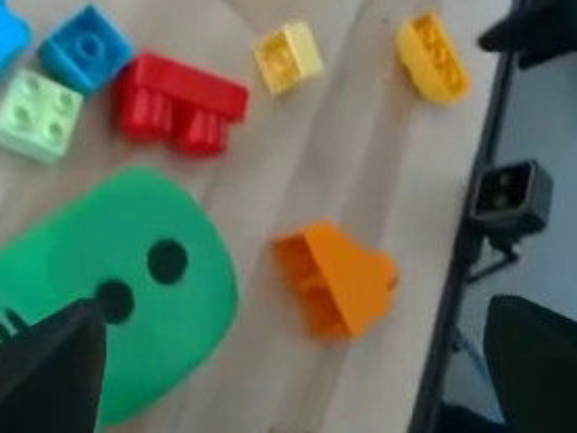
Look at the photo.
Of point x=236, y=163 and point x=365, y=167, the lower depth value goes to point x=236, y=163.
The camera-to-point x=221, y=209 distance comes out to 36.9 cm.
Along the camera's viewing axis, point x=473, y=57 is 54.2 cm out.
